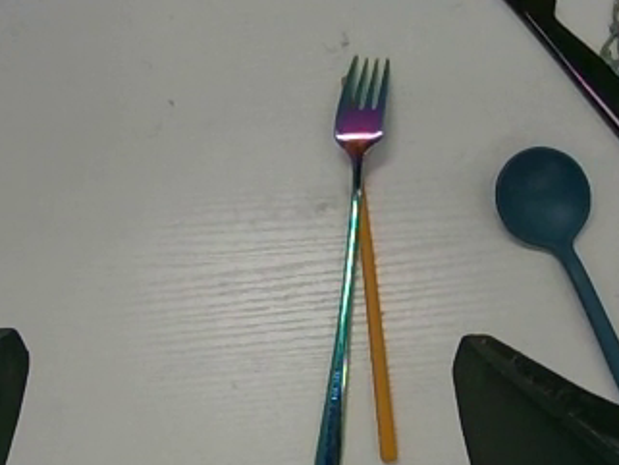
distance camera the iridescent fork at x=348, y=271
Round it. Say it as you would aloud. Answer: thirty-five centimetres
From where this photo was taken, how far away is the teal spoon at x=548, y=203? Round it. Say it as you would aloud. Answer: thirty-three centimetres
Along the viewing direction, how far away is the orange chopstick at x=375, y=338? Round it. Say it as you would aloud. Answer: thirty-four centimetres
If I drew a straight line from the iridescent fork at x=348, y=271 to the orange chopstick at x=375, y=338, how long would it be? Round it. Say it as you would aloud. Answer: three centimetres
